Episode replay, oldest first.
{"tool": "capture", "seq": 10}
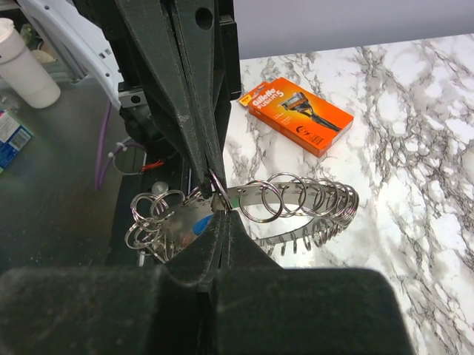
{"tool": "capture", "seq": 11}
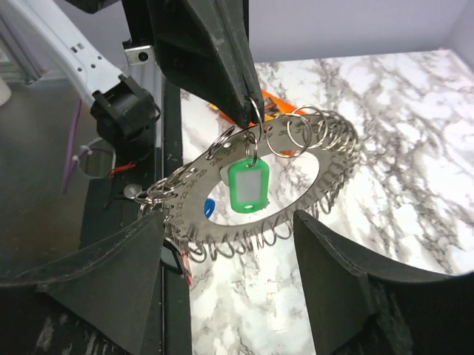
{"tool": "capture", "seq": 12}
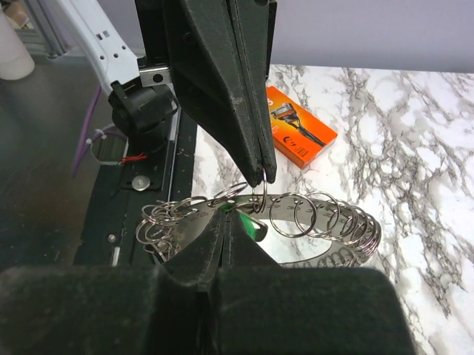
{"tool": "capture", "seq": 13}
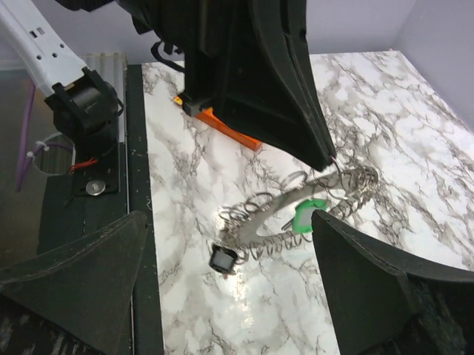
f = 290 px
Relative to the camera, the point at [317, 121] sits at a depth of 0.179 m.
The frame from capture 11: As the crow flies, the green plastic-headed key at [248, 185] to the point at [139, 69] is 0.638 m.
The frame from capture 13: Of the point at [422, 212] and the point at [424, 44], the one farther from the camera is the point at [424, 44].
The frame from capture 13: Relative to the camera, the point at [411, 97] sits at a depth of 0.700 m.
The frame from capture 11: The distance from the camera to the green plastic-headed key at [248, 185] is 0.165 m.
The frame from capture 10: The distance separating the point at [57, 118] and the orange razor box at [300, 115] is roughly 0.529 m.
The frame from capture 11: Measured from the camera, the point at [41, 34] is 0.378 m away.
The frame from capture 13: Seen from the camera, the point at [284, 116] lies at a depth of 0.181 m.
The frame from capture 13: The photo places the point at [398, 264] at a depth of 0.077 m.
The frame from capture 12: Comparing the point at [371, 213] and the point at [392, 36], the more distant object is the point at [392, 36].
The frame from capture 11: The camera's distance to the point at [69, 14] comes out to 0.598 m.
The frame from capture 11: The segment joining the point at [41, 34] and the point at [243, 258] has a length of 0.411 m.
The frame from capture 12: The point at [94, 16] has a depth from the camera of 0.386 m.
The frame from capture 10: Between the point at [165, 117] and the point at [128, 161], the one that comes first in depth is the point at [165, 117].
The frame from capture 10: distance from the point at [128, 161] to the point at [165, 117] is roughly 0.414 m
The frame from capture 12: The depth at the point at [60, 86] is 0.608 m.
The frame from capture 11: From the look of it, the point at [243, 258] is 0.432 m from the camera.
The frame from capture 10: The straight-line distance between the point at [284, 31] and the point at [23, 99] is 0.631 m.
